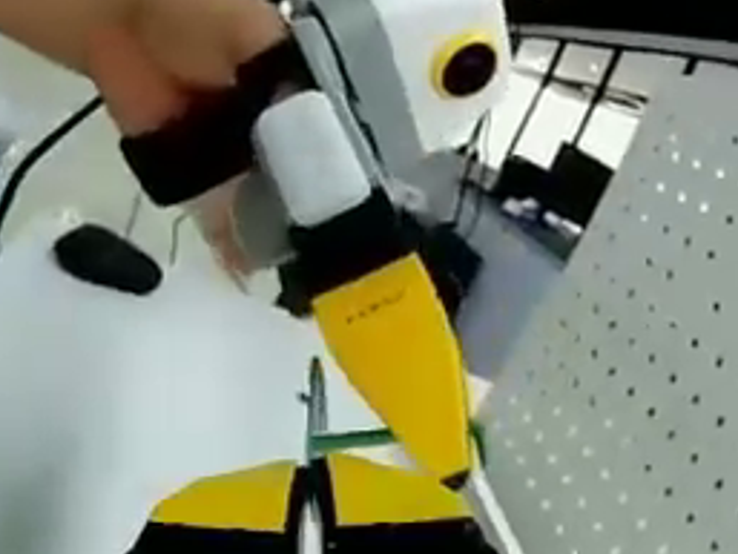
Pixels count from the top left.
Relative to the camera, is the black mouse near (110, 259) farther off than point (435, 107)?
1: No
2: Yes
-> 2
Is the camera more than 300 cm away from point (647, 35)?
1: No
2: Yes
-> 2
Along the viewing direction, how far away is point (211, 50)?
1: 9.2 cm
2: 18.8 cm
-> 2
